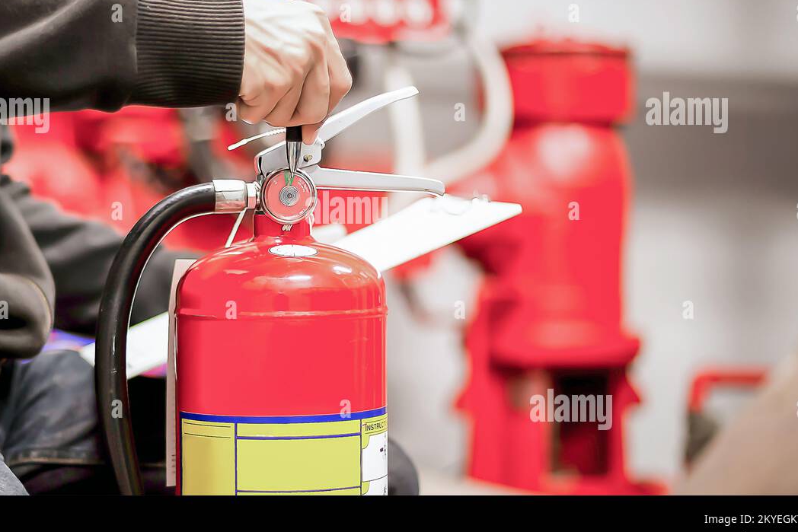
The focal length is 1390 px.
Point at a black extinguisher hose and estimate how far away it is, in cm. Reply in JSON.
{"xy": [119, 326], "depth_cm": 96.6}
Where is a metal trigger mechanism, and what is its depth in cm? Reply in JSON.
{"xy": [313, 177], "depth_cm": 95.8}
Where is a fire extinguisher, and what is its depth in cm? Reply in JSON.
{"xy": [263, 336], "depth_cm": 91.0}
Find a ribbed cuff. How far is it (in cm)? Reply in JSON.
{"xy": [187, 39], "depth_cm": 89.5}
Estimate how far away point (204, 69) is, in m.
0.90
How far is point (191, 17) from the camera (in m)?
0.90
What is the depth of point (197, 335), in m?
0.93
